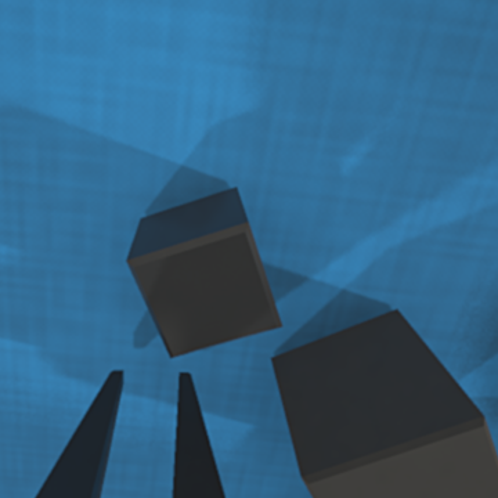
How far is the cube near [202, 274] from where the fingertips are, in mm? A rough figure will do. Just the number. 52
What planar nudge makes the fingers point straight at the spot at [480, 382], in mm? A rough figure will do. 104 to the right, then 9 down
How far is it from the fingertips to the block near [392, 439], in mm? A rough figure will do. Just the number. 64
